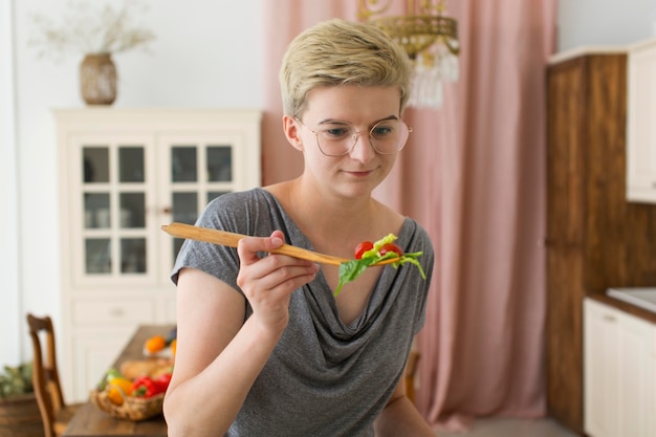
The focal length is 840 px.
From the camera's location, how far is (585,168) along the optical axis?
13.0ft

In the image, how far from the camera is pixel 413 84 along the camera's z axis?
2.96 metres

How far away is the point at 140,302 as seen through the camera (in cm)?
406

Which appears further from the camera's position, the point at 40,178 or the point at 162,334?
the point at 40,178

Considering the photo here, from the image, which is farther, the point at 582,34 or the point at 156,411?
the point at 582,34

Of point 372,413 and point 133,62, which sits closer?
point 372,413

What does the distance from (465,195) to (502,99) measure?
547 millimetres

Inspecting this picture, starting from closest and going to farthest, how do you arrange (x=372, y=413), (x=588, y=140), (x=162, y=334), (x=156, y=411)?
(x=372, y=413) < (x=156, y=411) < (x=162, y=334) < (x=588, y=140)

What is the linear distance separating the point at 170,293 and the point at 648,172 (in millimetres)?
2291

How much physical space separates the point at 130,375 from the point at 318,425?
53.6 inches

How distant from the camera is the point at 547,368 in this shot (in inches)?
180

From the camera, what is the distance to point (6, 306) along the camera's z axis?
14.3 ft

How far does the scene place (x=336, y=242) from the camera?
1.47 m

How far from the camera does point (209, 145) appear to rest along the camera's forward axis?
407 cm

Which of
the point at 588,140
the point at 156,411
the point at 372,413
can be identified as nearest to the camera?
the point at 372,413

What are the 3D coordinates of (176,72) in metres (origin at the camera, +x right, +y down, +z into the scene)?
(-0.79, -0.76, 4.37)

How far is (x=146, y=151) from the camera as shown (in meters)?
4.04

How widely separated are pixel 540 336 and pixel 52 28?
10.0 ft

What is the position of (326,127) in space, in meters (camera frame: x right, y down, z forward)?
(0.00, -0.14, 1.29)

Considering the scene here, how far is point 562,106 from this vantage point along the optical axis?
425cm

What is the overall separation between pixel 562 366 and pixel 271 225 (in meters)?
3.32

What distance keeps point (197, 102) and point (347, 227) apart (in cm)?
305

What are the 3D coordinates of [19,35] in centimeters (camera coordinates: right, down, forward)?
(-159, -94, 430)
